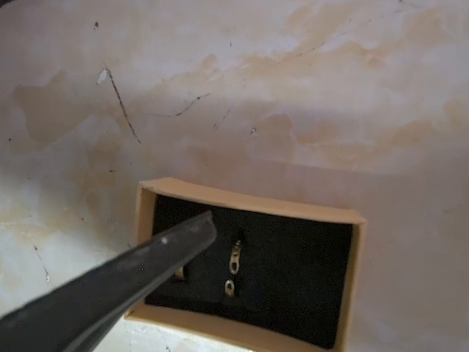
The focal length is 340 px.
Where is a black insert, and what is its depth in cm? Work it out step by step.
Pixel: (289, 281)
Endpoints: (238, 320), (255, 212)
Size in the image = √((255 − 238)² + (320 − 212)²) = 109 px
Physical size ≈ 3.9 cm
Depth = focal length × physical size ÷ size in the image = 340 × 3.9 ÷ 109 = 12.2 cm
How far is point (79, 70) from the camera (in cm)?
15.7
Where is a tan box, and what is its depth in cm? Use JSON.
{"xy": [228, 330], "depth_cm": 12.3}
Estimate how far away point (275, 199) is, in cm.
13.8
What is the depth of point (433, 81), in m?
0.123
